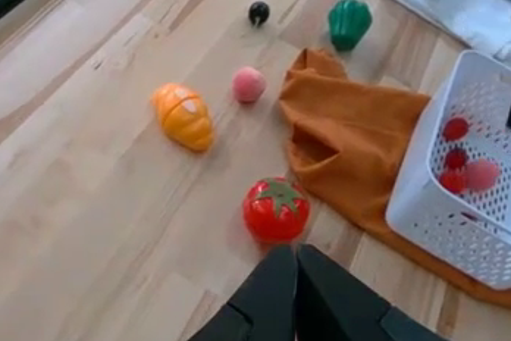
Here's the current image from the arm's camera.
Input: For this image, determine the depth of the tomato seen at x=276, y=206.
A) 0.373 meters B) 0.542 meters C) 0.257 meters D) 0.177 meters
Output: A)
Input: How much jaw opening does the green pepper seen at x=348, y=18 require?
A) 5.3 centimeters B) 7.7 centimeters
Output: A)
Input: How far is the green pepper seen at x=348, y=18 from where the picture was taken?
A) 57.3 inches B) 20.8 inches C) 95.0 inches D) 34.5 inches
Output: B)
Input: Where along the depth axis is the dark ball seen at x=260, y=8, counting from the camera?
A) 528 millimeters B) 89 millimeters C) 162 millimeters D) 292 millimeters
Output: A)
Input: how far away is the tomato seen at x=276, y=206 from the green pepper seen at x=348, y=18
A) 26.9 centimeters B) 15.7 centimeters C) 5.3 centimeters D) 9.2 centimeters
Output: A)
